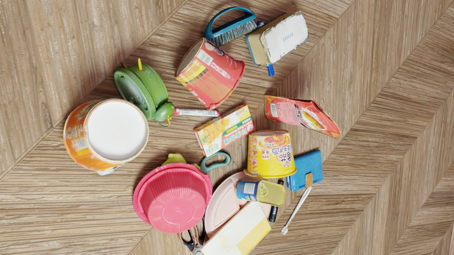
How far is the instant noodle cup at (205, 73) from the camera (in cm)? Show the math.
Opposite edges: (185, 53), (233, 91)
True size across the view ≈ 13.7 cm
Apparent size = √((233 − 185)² + (91 − 53)²) = 61 px
Focal length ≈ 330 px
Depth = focal length × true size ÷ apparent size = 330 × 13.7 ÷ 61 = 74.1 cm
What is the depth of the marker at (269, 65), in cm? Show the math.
Opposite edges: (260, 20), (271, 76)
True size across the view ≈ 14.9 cm
Apparent size = √((271 − 260)² + (76 − 20)²) = 57 px
Depth = focal length × true size ÷ apparent size = 330 × 14.9 ÷ 57 = 86.3 cm
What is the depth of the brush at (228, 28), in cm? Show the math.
Opposite edges: (203, 36), (254, 13)
True size across the view ≈ 13.1 cm
Apparent size = √((254 − 203)² + (36 − 13)²) = 56 px
Depth = focal length × true size ÷ apparent size = 330 × 13.1 ÷ 56 = 77.2 cm
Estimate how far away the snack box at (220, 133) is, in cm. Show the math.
Opposite edges: (198, 143), (251, 116)
True size across the view ≈ 15.3 cm
Apparent size = √((251 − 198)² + (143 − 116)²) = 59 px
Depth = focal length × true size ÷ apparent size = 330 × 15.3 ÷ 59 = 85.6 cm
